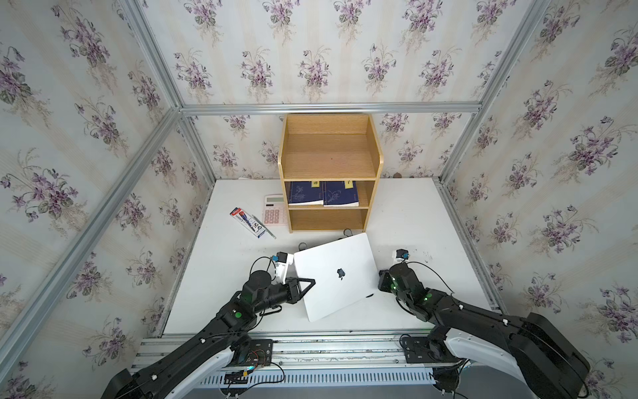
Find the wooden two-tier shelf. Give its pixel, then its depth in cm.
(330, 169), 80.2 cm
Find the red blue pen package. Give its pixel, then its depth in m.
(253, 226), 1.030 m
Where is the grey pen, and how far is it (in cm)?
(254, 217), 107.5 cm
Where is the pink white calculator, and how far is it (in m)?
(274, 210), 1.081 m
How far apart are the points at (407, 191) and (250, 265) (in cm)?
83.7
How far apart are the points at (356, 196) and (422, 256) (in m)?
0.367
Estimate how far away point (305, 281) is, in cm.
74.4
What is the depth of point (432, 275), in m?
0.777
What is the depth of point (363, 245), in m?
0.905
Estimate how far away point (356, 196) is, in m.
0.906
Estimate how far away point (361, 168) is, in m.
0.824
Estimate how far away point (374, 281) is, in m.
0.863
